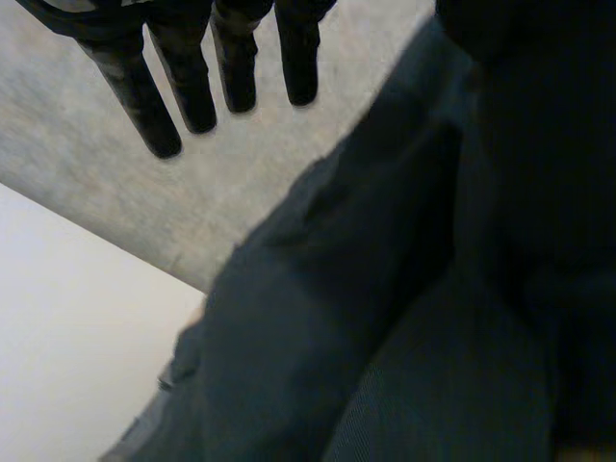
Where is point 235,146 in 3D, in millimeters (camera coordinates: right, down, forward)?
(-98, -117, 505)

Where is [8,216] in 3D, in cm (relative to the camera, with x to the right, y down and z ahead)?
(-32.7, -2.0, 40.6)

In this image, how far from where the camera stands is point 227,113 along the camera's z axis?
0.49m

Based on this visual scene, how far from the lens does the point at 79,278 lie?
1.313 feet

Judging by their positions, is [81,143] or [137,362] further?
[81,143]

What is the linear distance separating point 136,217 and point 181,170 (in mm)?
87

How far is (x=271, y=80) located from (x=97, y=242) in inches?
11.98

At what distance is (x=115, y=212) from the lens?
497mm

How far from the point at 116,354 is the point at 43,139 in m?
0.28

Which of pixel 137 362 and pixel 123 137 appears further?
pixel 123 137

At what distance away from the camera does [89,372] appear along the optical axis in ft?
1.16

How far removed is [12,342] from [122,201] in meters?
0.22

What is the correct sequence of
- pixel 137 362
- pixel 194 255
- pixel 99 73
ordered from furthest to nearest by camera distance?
pixel 194 255 → pixel 99 73 → pixel 137 362

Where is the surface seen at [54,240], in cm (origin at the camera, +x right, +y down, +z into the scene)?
(-28.8, 0.7, 42.4)

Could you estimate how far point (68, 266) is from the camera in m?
0.41

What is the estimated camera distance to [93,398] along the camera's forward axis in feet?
1.13

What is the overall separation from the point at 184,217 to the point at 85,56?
0.728 feet

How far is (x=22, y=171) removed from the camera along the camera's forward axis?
1.514 ft

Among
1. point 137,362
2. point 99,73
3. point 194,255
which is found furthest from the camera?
point 194,255

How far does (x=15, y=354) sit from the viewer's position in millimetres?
329

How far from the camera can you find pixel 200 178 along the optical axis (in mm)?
507

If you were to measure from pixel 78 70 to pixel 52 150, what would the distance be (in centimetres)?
10.2
